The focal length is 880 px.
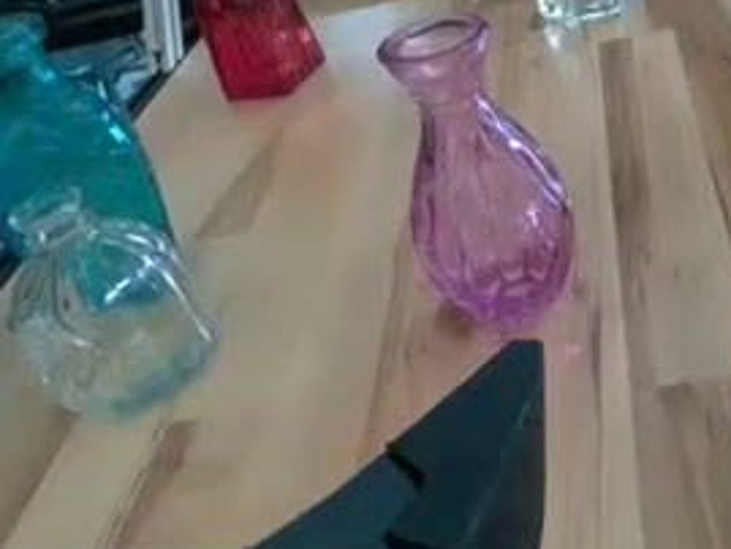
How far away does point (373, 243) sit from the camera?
41.5 centimetres

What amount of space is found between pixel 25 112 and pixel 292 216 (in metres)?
0.128

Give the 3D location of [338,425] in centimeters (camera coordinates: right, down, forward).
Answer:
(-0.8, 5.3, 32.8)

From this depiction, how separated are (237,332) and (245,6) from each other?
26.3cm

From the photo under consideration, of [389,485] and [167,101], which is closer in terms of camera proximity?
[389,485]

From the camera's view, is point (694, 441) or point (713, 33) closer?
point (694, 441)

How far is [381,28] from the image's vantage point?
0.632 metres

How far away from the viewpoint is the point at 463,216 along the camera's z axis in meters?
0.306

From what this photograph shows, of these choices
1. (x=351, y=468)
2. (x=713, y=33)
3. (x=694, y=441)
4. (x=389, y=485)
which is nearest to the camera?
(x=389, y=485)

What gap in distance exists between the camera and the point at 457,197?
30.5cm

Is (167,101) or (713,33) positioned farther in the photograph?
(167,101)

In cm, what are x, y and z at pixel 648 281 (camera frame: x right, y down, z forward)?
(10.8, 0.3, 32.5)

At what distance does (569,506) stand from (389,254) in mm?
169

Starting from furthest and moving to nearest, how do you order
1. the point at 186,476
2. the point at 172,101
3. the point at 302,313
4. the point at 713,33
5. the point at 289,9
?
1. the point at 172,101
2. the point at 289,9
3. the point at 713,33
4. the point at 302,313
5. the point at 186,476

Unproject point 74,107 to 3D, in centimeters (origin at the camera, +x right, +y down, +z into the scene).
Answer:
(-11.6, -7.0, 39.3)

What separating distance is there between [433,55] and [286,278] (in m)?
0.164

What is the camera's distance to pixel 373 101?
539 millimetres

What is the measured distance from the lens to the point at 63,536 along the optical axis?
0.337 metres

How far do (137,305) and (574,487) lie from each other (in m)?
0.188

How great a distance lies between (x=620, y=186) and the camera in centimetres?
38.0

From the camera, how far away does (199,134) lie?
58.2 centimetres

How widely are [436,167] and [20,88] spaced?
0.594ft

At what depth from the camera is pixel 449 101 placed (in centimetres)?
28.9
